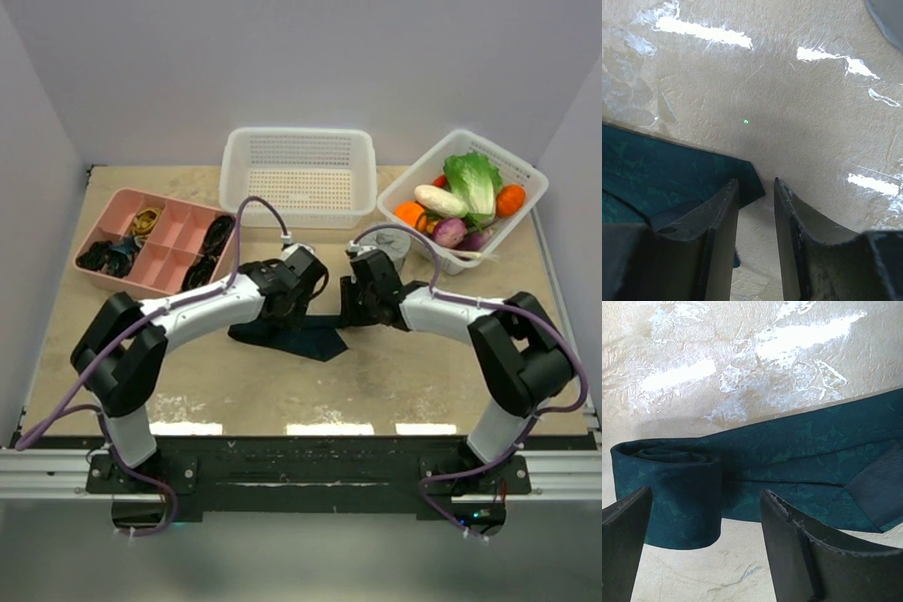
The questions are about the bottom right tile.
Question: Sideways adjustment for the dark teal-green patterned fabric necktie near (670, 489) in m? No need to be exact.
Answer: Estimate: 0.02 m left.

